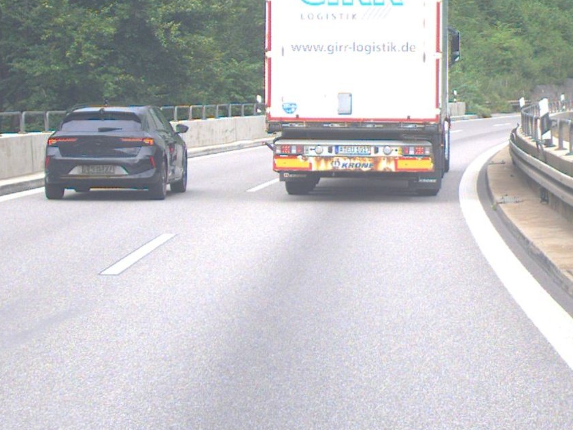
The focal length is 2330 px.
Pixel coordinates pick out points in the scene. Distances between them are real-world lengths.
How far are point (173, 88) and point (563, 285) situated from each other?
55257 millimetres

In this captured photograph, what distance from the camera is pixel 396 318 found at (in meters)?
16.5

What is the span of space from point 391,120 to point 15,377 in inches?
800

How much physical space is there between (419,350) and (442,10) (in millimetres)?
18729

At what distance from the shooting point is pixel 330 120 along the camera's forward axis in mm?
32806

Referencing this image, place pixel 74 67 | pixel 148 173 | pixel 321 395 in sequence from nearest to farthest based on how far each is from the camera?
pixel 321 395 → pixel 148 173 → pixel 74 67

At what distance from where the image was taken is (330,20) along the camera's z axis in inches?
1290

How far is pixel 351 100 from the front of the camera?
3283cm

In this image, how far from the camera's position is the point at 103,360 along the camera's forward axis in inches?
540

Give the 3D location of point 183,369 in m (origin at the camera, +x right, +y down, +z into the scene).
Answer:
(-0.58, 0.86, 13.21)

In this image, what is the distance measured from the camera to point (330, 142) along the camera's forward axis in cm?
3311

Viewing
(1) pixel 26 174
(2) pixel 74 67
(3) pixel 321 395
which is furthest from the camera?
(2) pixel 74 67

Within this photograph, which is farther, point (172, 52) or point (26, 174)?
point (172, 52)

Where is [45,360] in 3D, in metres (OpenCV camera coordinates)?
(-1.40, 0.84, 13.59)

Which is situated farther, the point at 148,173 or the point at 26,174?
the point at 26,174

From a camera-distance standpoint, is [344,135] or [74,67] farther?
[74,67]

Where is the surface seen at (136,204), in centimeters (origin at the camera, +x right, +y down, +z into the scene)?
(-209, -15, 3251)

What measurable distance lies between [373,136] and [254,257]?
14.3 meters

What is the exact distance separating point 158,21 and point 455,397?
6094 cm

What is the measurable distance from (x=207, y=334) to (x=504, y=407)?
13.1ft

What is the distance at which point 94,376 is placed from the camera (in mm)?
12845

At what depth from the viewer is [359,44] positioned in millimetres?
32756

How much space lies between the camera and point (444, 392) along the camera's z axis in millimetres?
12367
